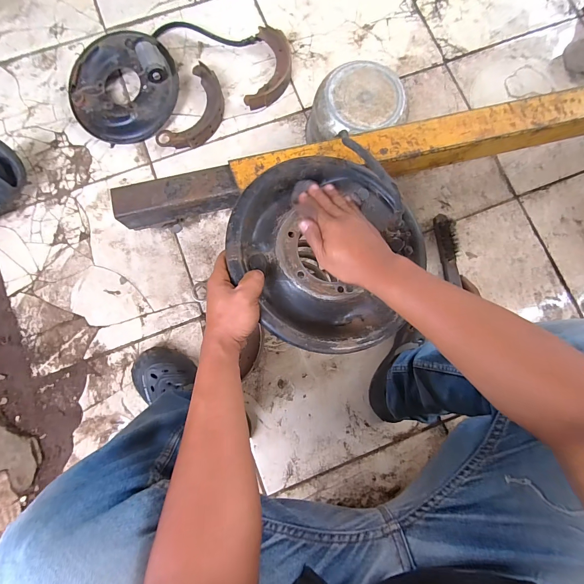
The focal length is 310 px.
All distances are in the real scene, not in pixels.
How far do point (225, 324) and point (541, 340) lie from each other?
0.956 feet

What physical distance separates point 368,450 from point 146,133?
2.909 ft

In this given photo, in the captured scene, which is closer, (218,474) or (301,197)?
(218,474)

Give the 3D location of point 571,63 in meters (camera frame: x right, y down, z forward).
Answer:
(0.705, -0.576, 0.787)

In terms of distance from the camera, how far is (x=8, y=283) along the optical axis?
28.03 inches

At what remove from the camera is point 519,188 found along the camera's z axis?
757mm

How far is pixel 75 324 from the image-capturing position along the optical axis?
2.302 feet

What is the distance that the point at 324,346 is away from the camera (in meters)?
0.381

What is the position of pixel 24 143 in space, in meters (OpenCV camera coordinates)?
(-0.644, -0.358, 0.752)

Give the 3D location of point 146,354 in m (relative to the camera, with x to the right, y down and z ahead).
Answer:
(-0.300, 0.128, 0.642)

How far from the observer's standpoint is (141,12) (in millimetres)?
814

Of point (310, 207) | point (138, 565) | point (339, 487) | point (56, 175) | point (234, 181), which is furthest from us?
point (56, 175)

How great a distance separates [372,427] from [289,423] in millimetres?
179

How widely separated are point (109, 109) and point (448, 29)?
88.6cm

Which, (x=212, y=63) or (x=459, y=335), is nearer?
(x=459, y=335)

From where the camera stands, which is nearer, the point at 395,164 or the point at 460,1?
the point at 395,164

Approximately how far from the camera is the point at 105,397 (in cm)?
67.9

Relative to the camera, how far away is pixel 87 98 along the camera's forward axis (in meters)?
0.738

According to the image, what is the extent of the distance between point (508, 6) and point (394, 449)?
1.141 m

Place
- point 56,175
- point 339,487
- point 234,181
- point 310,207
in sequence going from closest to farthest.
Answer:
point 310,207 < point 234,181 < point 339,487 < point 56,175

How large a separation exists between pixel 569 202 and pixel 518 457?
0.742 m

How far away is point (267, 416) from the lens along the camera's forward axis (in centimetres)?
67.0

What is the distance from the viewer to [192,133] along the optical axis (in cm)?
74.4
